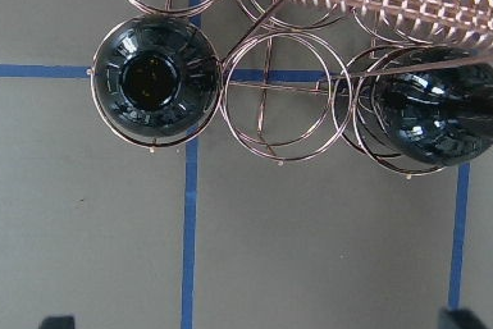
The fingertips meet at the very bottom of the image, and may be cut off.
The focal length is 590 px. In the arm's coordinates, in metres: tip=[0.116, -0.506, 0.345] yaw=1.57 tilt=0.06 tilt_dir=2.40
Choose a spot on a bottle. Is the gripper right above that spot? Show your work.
Bottle: at (441, 118)
Going straight down, the gripper lands at: (209, 153)
Error right in the picture ≈ 0.123 m
Error up in the picture ≈ 0.041 m
Picture right, in the arm's axes = (cos(yaw), sin(yaw)) = (cos(1.57), sin(1.57)) = (0.001, 1.000)
Picture up, in the arm's axes = (-sin(yaw), cos(yaw)) = (-1.000, 0.001)
Move = error right × picture right + error up × picture up = 0.123 × (0.001, 1.000) + 0.041 × (-1.000, 0.001) = (-0.041, 0.123) m
Target = tip + move = (0.116, -0.506) + (-0.041, 0.123) = (0.075, -0.383) m
Length of the move = √((-0.041)² + 0.123²) = 0.130 m
Lined up (within 0.02 m)? 0.130 ≥ 0.02, so no
